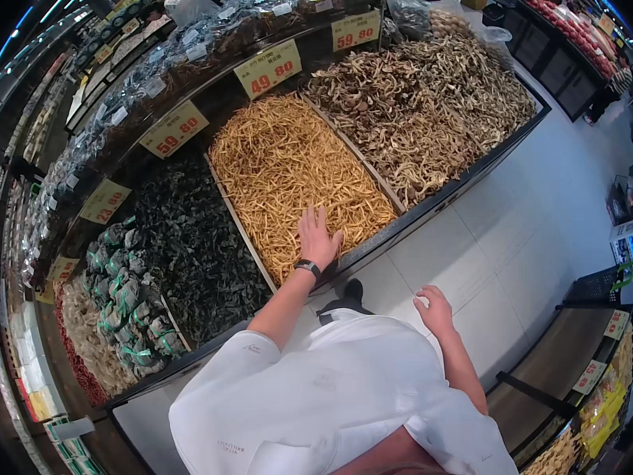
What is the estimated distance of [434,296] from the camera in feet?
1.82

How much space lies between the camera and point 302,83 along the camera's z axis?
772 millimetres

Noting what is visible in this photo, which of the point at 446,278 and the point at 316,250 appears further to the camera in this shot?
the point at 446,278

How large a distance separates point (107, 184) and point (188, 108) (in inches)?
15.18

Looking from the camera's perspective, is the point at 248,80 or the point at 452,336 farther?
the point at 248,80

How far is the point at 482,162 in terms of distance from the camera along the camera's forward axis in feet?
2.29

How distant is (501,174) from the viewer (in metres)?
1.27

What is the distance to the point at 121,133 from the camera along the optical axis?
20.70 inches

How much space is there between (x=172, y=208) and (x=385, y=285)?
1325mm

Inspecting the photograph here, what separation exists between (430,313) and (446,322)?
0.162 ft

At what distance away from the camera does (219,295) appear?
700mm

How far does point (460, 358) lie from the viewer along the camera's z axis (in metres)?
0.42

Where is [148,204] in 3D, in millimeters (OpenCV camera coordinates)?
(-545, -112, 649)

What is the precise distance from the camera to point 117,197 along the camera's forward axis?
683mm

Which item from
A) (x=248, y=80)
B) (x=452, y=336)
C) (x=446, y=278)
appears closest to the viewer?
(x=452, y=336)

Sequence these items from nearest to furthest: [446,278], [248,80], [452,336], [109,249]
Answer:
[452,336] → [248,80] → [109,249] → [446,278]

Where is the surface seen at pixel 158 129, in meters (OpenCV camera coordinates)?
(-0.497, -0.341, 0.591)

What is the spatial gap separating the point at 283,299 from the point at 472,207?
1.52m

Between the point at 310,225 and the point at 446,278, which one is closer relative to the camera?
the point at 310,225

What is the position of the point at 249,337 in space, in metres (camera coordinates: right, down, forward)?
(-0.111, 0.163, 0.366)

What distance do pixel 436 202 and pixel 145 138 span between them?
3.076ft

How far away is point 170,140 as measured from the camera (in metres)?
0.66

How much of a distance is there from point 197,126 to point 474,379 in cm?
106.8
